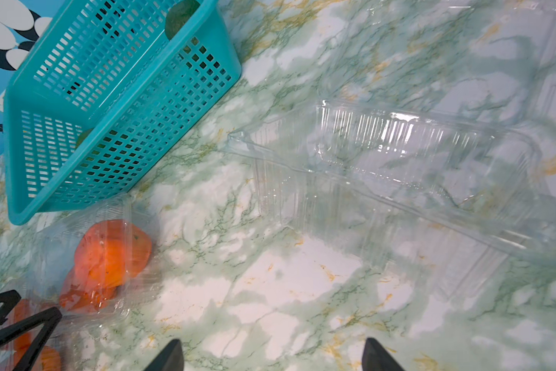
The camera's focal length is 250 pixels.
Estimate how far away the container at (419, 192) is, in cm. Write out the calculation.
Real size ≈ 13.2 cm
Opposite edges: (387, 268), (422, 114)
Size in pixels = √((422 - 387)² + (268 - 114)²) = 158 px
Depth = focal length · real size / size in pixels = 250 · 13.2 / 158 = 20.9 cm
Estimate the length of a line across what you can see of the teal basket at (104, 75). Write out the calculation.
Real size ≈ 24.0 cm
Opposite edges: (44, 33), (165, 152)
Size in pixels = √((165 - 44)² + (152 - 33)²) = 170 px
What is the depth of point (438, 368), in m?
0.185
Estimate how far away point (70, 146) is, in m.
0.422
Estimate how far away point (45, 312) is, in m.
0.270
